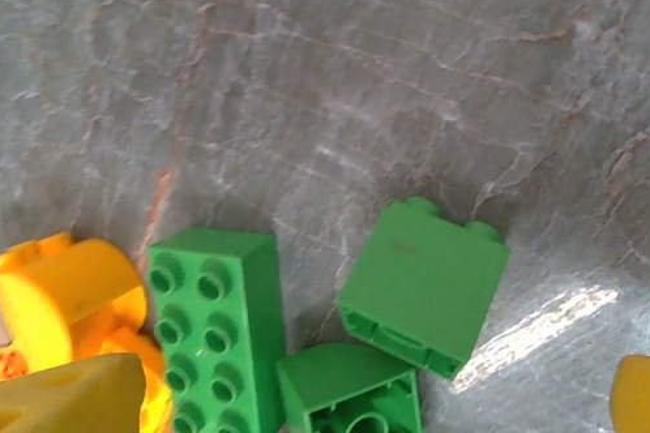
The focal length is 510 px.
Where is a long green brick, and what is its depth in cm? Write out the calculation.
Position in the image: (213, 334)
Opposite edges: (161, 346), (283, 335)
Size in the image = √((283 - 161)² + (346 - 335)²) = 122 px
Physical size ≈ 3.5 cm
Depth = focal length · physical size / size in the image = 510 · 3.5 / 122 = 14.6 cm
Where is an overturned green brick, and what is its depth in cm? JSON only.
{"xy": [350, 421], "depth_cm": 13.4}
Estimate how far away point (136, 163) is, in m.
0.163
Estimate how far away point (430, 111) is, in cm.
12.8
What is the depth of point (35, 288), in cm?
14.7
